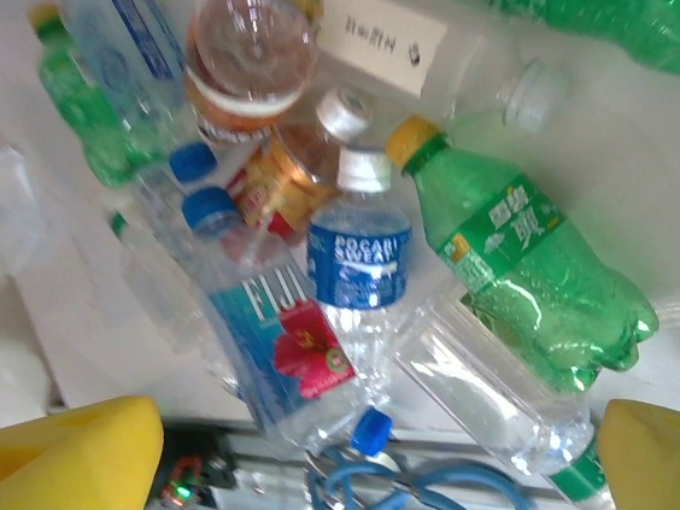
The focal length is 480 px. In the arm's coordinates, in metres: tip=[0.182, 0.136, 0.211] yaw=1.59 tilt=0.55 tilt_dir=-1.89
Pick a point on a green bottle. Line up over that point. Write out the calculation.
Green bottle: pixel (567, 312)
Where the gripper would land: (541, 246)
Offset right in the picture ≈ 0.014 m
Offset up in the picture ≈ -0.029 m
Picture right, in the arm's axes = (cos(yaw), sin(yaw)) = (cos(1.59), sin(1.59)) = (-0.019, 1.000)
Picture up, in the arm's axes = (-sin(yaw), cos(yaw)) = (-1.000, -0.019)
Move = offset right × picture right + offset up × picture up = 0.014 × (-0.019, 1.000) + (-0.029) × (-1.000, -0.019) = (0.029, 0.015) m
Goal = tip + move = (0.182, 0.136) + (0.029, 0.015) = (0.211, 0.151) m
Length of the move = √(0.029² + 0.015²) = 0.033 m
Lined up before moving (within 0.02 m)? 0.033 ≥ 0.02, so no
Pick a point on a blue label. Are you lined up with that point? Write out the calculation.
Blue label: pixel (356, 270)
Where the gripper would land: (541, 246)
Offset right in the picture ≈ -0.097 m
Offset up in the picture ≈ -0.027 m
Picture right, in the arm's axes = (cos(yaw), sin(yaw)) = (cos(1.59), sin(1.59)) = (-0.019, 1.000)
Picture up, in the arm's axes = (-sin(yaw), cos(yaw)) = (-1.000, -0.019)
Move = offset right × picture right + offset up × picture up = -0.097 × (-0.019, 1.000) + (-0.027) × (-1.000, -0.019) = (0.029, -0.096) m
Goal = tip + move = (0.182, 0.136) + (0.029, -0.096) = (0.211, 0.040) m
Length of the move = √(0.029² + (-0.096)²) = 0.100 m
Lined up (within 0.02 m)? 0.100 ≥ 0.02, so no
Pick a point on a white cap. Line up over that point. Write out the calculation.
White cap: pixel (343, 110)
Where the gripper would land: (541, 246)
Offset right in the picture ≈ -0.116 m
Offset up in the picture ≈ 0.059 m
Picture right, in the arm's axes = (cos(yaw), sin(yaw)) = (cos(1.59), sin(1.59)) = (-0.019, 1.000)
Picture up, in the arm's axes = (-sin(yaw), cos(yaw)) = (-1.000, -0.019)
Move = offset right × picture right + offset up × picture up = -0.116 × (-0.019, 1.000) + 0.059 × (-1.000, -0.019) = (-0.057, -0.117) m
Goal = tip + move = (0.182, 0.136) + (-0.057, -0.117) = (0.125, 0.019) m
Length of the move = √((-0.057)² + (-0.117)²) = 0.130 m
Lined up before moving (within 0.02 m)? 0.130 ≥ 0.02, so no
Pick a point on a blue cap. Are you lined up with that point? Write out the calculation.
Blue cap: pixel (374, 426)
Where the gripper would land: (541, 246)
Offset right in the picture ≈ -0.101 m
Offset up in the picture ≈ -0.148 m
Picture right, in the arm's axes = (cos(yaw), sin(yaw)) = (cos(1.59), sin(1.59)) = (-0.019, 1.000)
Picture up, in the arm's axes = (-sin(yaw), cos(yaw)) = (-1.000, -0.019)
Move = offset right × picture right + offset up × picture up = -0.101 × (-0.019, 1.000) + (-0.148) × (-1.000, -0.019) = (0.150, -0.098) m
Goal = tip + move = (0.182, 0.136) + (0.150, -0.098) = (0.332, 0.038) m
Length of the move = √(0.150² + (-0.098)²) = 0.179 m
Lined up (within 0.02 m)? 0.179 ≥ 0.02, so no
